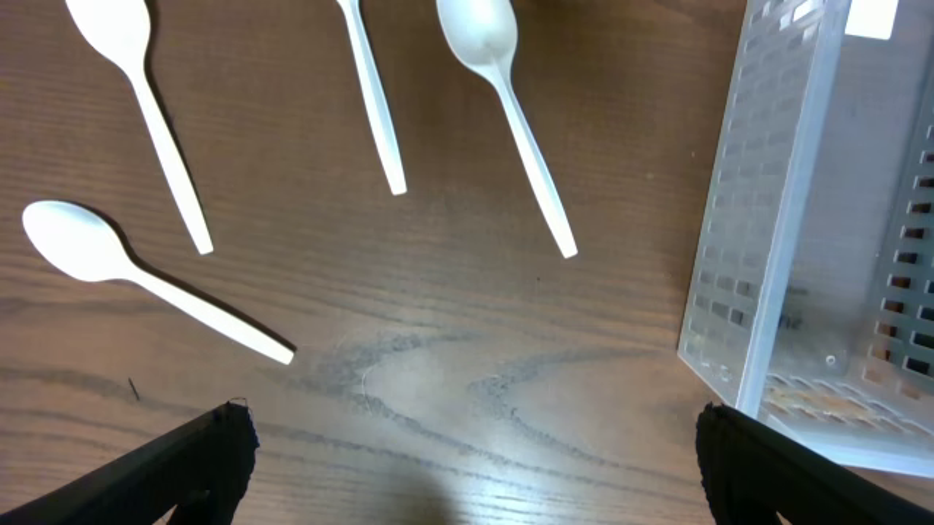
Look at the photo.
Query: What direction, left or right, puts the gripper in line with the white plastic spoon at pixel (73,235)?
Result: left
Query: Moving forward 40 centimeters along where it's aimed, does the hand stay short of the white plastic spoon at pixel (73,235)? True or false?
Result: false
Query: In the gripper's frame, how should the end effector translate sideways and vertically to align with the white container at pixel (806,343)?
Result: 19.6 centimeters right, then 9.0 centimeters down
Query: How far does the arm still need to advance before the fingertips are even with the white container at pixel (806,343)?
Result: 15.5 centimeters
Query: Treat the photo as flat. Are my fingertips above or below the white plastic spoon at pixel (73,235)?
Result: below
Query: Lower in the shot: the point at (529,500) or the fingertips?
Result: the point at (529,500)
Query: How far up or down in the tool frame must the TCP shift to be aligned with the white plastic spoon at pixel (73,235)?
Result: 2.9 centimeters down
